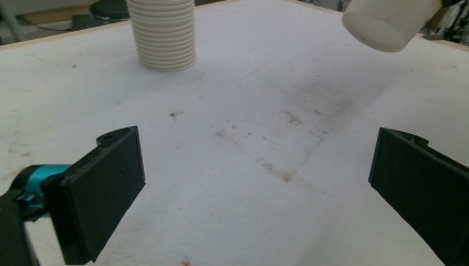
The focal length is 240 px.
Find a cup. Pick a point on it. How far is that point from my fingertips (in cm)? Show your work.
Where the fingertips would meet: pixel (256, 146), depth ≈ 11.2 cm
Cup: pixel (162, 18), depth ≈ 24.6 cm
Forward = object depth − fingertip depth = 24.6 − 11.2 = 13.4 cm
Right of the fingertips ≈ -8.5 cm
Down from the fingertips ≈ -12.4 cm
Total distance = √(forward² + right² + down²) = √(13.4² + (-8.5)² + (-12.4)²) = 20.1 cm
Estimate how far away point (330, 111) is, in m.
0.256
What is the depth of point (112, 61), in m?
0.299
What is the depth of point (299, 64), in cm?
33.9
